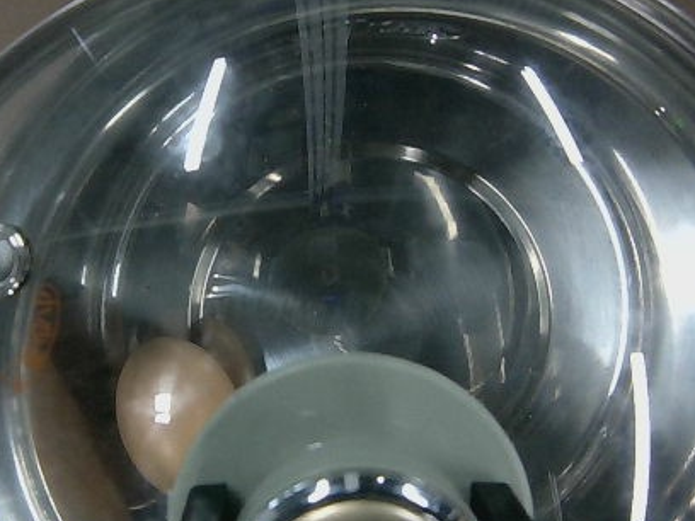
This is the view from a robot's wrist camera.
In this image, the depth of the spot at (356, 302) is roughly 299 mm.
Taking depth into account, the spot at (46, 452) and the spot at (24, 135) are 93 mm apart.
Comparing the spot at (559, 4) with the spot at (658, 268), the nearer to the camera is the spot at (559, 4).
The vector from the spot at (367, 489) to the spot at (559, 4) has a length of 129 mm.
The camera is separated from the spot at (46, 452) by 228 mm.
